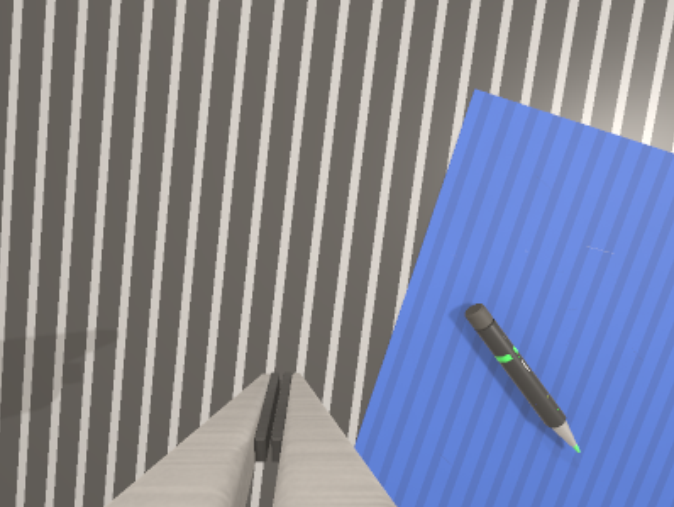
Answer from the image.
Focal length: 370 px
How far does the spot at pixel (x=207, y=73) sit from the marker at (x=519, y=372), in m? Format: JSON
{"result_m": 0.221}

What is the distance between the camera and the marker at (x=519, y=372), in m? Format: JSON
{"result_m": 0.199}

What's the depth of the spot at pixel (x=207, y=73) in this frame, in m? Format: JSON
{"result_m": 0.183}

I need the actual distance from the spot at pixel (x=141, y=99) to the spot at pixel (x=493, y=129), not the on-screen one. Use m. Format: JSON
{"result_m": 0.183}

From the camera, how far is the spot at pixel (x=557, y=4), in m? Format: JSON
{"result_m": 0.189}

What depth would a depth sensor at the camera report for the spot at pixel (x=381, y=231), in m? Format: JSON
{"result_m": 0.198}

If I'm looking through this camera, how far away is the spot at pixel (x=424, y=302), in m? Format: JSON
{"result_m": 0.203}

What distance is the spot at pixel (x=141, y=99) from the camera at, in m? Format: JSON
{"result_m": 0.183}

